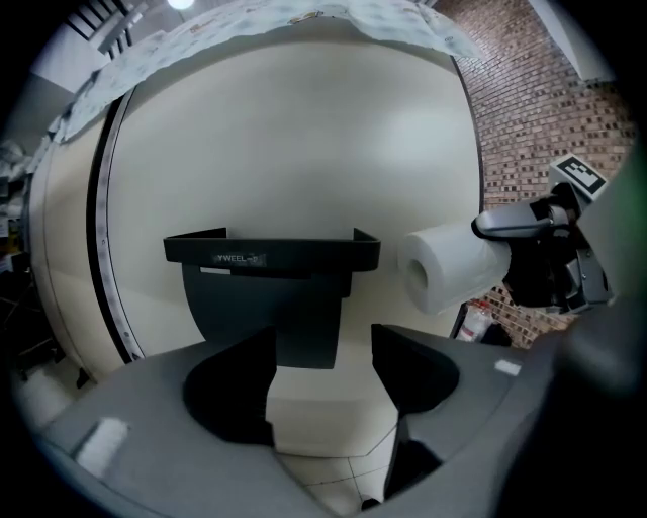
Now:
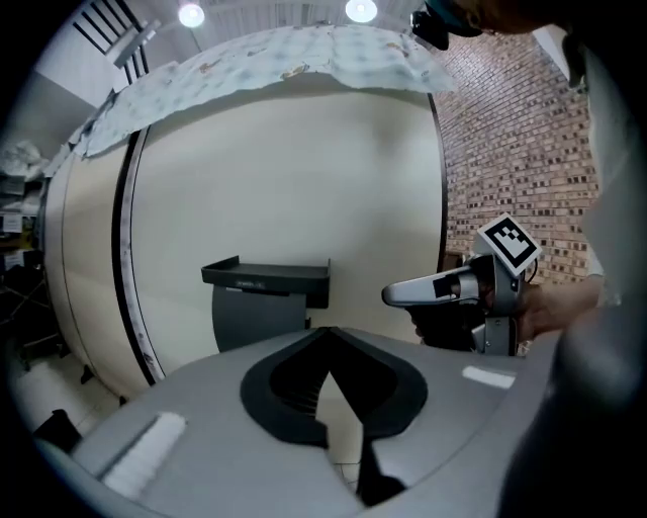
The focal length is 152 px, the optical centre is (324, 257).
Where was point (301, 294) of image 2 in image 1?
[331, 275]
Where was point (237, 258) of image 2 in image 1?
[223, 230]
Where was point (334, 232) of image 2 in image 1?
[359, 193]
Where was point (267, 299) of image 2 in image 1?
[270, 285]
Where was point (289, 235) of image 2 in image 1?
[298, 196]
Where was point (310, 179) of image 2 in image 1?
[327, 126]
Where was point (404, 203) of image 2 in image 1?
[442, 166]
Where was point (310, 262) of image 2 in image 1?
[327, 234]
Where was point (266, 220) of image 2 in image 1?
[265, 177]
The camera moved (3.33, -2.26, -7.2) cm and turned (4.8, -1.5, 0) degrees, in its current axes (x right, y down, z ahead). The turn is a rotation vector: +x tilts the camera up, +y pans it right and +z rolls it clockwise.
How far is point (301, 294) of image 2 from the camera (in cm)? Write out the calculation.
In image 1: (331, 275)
Lens distortion: small
Without the rotation = (331, 275) rotated by (-4.8, 1.5, 0) degrees = (335, 288)
Shift in x = 335 − 301 = 34 px
Pixels from centre = 335 − 324 = 11 px
Depth = (focal length × move right − pixels from centre × move ahead) / shift = (152 × 3.33 − 11 × (-7.2)) / 34 = (506.16 − (-79.2)) / 34 = 585.36 / 34 = 17.2 cm
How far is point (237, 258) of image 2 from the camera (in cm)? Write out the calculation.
In image 1: (223, 230)
Lens distortion: too large to triangulate
Depth by eye ≈ 26.6 cm
